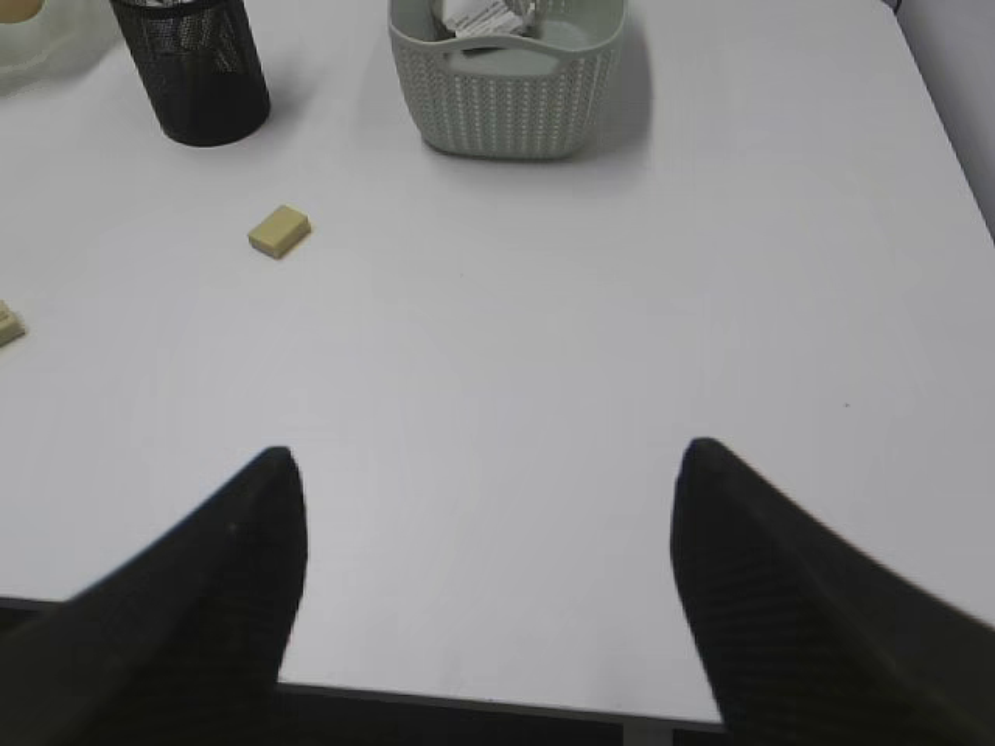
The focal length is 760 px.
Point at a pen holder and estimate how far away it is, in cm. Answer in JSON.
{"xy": [190, 70], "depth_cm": 49.4}
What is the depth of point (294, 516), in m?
0.113
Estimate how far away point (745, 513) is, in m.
0.094
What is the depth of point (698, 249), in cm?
46.7
